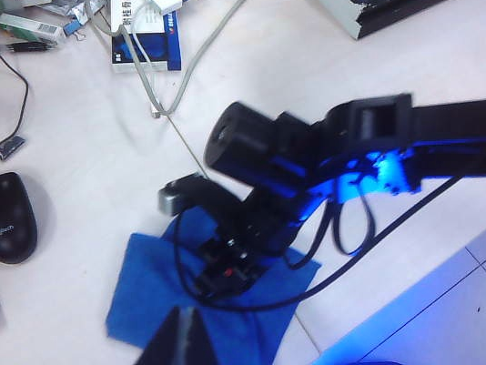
With respect to the gripper, is the mouse near (4, 217) located on the left or on the right? Answer: Left.
Tell me how much farther the gripper must advance to line up with the rag near (155, 293). Answer: 0.243 m.
What is the depth gap between the gripper fingertips and the mouse near (4, 217), along the approach direction only? Answer: 0.295 m.
Should the TCP slide left or right to align with the rag near (155, 293)? Answer: Left.
